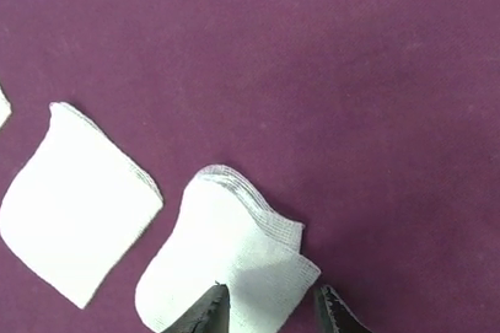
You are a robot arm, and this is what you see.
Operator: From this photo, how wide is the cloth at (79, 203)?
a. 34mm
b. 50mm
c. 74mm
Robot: b
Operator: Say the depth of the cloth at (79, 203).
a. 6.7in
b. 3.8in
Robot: a
